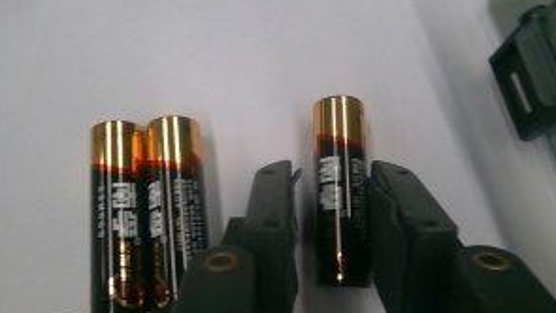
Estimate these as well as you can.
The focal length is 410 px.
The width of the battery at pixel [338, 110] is 1.0 cm.
